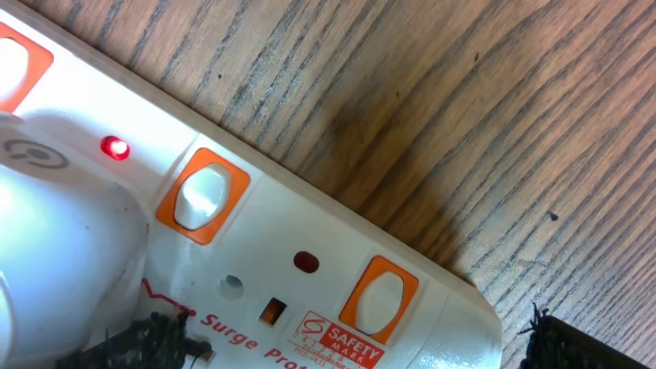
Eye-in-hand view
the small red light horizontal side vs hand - Left.
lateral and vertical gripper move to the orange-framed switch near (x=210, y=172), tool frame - 38 mm left / 38 mm up.
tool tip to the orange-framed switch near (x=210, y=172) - 57 mm.
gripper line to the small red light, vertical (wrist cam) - 46 mm up.
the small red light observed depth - 90 mm.
